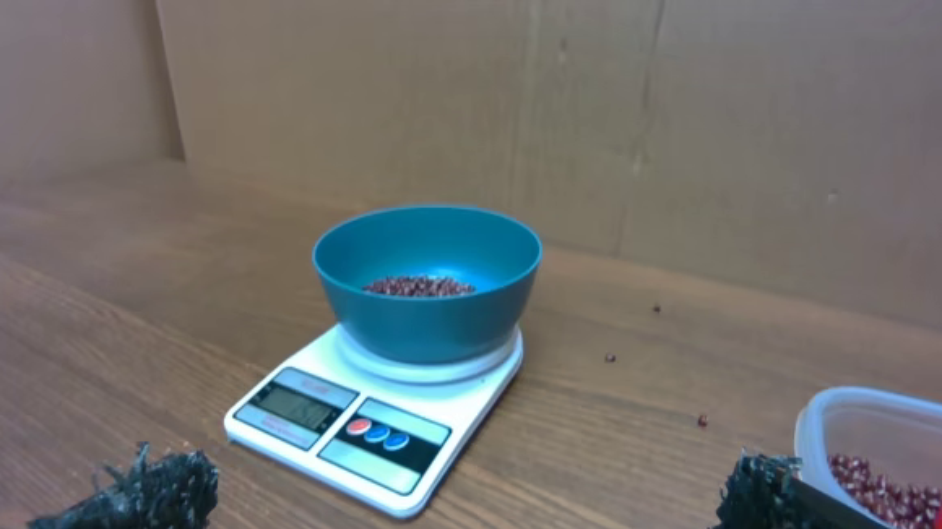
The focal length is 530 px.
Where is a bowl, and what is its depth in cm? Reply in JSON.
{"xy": [465, 244], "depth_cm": 46.8}
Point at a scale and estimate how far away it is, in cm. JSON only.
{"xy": [367, 421], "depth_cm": 34.7}
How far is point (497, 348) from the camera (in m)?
0.387
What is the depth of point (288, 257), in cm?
62.3
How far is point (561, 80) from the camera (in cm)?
59.6
